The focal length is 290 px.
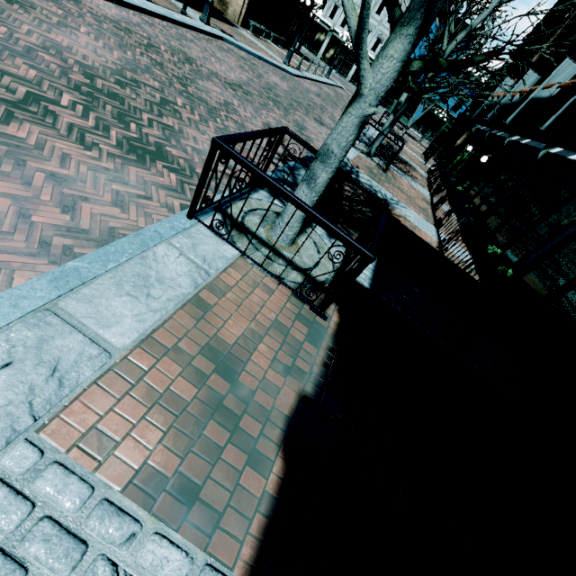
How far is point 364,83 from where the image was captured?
2.89 meters

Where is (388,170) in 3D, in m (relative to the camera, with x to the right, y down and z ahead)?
(4.22, -4.94, 12.11)

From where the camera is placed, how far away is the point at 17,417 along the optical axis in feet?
5.36

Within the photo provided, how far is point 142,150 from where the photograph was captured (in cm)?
424

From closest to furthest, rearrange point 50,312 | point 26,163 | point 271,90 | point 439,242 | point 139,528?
1. point 139,528
2. point 50,312
3. point 26,163
4. point 439,242
5. point 271,90

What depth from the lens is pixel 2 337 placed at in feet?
6.02

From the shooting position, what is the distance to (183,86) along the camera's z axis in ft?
22.3

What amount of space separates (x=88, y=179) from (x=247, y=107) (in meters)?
6.44

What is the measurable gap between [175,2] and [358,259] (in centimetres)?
1635

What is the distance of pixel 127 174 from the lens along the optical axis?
12.2ft

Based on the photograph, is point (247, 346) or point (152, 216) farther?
point (152, 216)

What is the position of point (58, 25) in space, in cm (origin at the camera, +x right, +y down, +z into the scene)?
(-445, -507, 557)

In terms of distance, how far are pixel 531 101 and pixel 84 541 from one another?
2003 centimetres

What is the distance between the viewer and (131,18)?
8.33 meters

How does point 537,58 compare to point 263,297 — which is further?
point 537,58

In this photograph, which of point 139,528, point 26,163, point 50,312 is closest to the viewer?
point 139,528

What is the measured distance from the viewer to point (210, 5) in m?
12.5

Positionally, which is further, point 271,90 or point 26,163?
point 271,90

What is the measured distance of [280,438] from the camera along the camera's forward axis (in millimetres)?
2334

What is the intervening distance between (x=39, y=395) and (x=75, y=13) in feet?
28.8

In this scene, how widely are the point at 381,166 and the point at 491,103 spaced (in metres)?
17.7

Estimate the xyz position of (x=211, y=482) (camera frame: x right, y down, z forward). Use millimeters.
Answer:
(-505, 1294, 1912)

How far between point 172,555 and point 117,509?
15.5 inches
